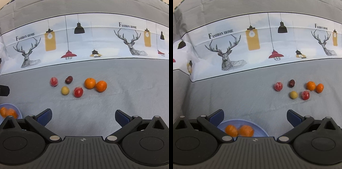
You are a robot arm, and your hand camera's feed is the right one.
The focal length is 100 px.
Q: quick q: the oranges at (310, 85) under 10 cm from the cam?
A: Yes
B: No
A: B
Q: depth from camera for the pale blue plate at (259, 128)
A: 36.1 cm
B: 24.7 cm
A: B
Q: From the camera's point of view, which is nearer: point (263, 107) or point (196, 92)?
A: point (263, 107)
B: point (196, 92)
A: A
